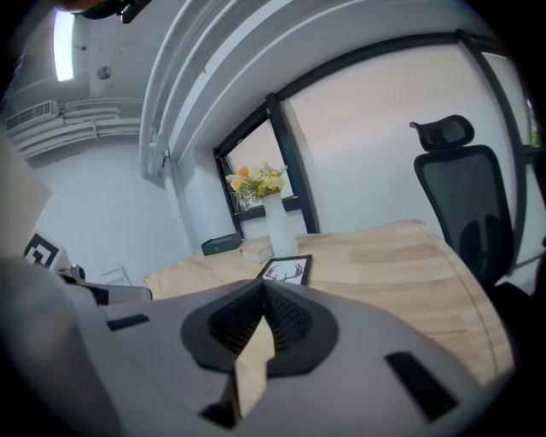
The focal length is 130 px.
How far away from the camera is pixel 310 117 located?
0.76m

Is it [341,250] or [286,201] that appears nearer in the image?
[341,250]

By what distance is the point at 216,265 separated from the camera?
22.75 inches

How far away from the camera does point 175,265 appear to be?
0.73m

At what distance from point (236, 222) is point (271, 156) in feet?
2.74

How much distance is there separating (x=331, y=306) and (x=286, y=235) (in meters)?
0.37

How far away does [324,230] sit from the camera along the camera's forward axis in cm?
92.9

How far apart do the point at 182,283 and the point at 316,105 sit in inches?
51.10

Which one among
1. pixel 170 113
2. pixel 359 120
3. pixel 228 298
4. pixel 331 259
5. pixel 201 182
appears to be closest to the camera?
pixel 228 298

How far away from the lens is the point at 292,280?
0.972ft

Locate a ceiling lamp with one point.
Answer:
(61, 42)

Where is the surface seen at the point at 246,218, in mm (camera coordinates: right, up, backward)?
(-224, -7, -1399)

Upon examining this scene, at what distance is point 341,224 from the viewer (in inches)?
32.88

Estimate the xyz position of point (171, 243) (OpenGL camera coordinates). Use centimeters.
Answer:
(-151.5, -40.4, -175.4)

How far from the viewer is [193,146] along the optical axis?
1.20 metres

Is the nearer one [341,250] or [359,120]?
[341,250]

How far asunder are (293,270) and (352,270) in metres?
0.15

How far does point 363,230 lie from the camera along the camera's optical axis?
441mm
